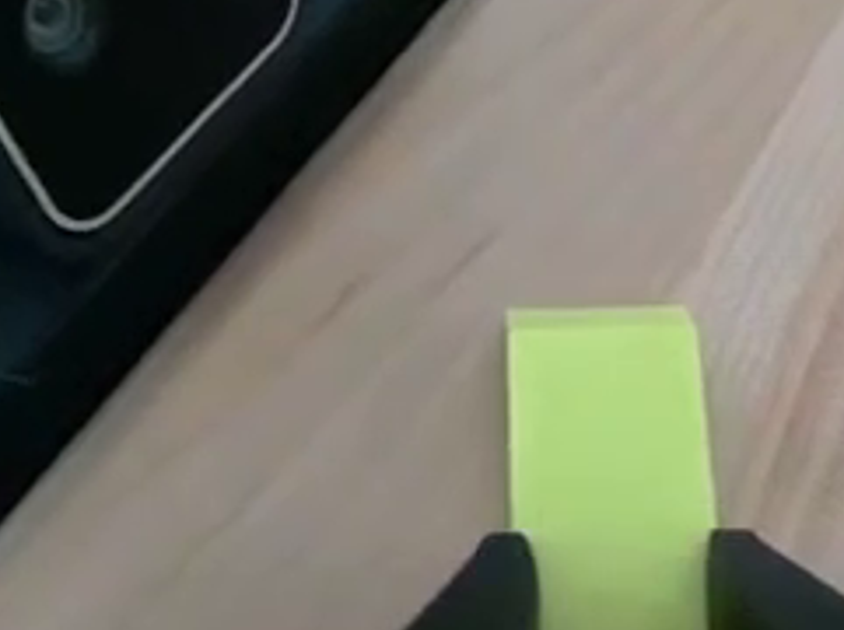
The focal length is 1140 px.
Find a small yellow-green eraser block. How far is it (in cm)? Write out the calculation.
Pixel: (614, 512)
Edge pixels: (530, 540), (705, 540)
Span in pixels = 705 − 530 = 175 px
Real span ≈ 1.6 cm
Distance = focal length × real span / span in pixels = 1140 × 1.6 / 175 = 10.4 cm
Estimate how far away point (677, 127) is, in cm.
13.3
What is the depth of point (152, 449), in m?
0.114
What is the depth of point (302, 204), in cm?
12.9
